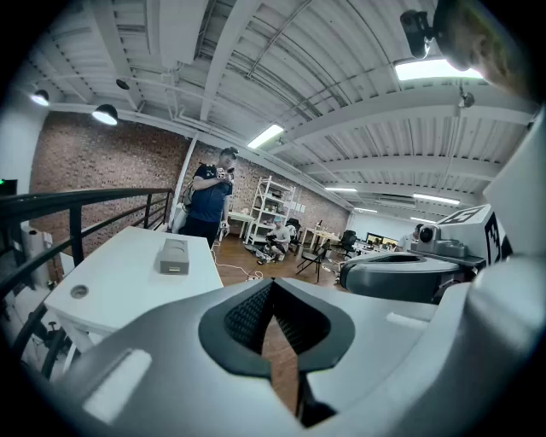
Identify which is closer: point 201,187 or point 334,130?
point 201,187

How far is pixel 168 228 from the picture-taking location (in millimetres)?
2383

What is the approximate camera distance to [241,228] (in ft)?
10.918

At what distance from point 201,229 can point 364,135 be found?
2.777m

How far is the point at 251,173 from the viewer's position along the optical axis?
326.8 cm

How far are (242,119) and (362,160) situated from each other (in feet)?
8.916

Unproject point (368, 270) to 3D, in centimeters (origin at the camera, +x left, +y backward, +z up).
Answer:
(-6.5, -7.1, -3.6)

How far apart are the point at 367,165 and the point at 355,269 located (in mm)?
3202

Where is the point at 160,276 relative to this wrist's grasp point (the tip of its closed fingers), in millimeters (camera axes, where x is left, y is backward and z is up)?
(401, -235, -159)

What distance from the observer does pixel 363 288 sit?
7.2 centimetres

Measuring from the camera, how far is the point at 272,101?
161.5 cm

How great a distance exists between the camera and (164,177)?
7.435 ft

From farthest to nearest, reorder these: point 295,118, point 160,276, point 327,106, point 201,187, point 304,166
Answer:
point 304,166
point 295,118
point 327,106
point 201,187
point 160,276

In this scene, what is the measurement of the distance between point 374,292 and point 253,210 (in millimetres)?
3417

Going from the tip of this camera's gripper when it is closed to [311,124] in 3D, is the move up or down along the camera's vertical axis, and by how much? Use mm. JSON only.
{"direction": "up", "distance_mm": 1584}

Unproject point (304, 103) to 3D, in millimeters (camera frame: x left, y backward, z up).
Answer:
(-476, -1511, 1669)

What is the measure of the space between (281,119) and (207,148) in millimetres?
1798

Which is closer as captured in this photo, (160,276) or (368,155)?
(160,276)

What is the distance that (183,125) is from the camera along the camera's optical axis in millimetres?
2116

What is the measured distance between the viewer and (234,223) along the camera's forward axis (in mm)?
3212

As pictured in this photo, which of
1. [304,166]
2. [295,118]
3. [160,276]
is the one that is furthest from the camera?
[304,166]

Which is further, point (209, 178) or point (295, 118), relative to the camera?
point (295, 118)

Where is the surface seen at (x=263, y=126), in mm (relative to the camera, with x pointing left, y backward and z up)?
(200, -2390, 1898)

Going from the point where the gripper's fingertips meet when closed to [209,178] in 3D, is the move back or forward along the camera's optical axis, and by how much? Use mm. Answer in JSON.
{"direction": "forward", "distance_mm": 971}

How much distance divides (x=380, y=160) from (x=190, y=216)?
3335mm

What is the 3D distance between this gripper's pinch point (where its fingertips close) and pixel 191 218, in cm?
126.3

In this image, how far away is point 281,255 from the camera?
2.697 m
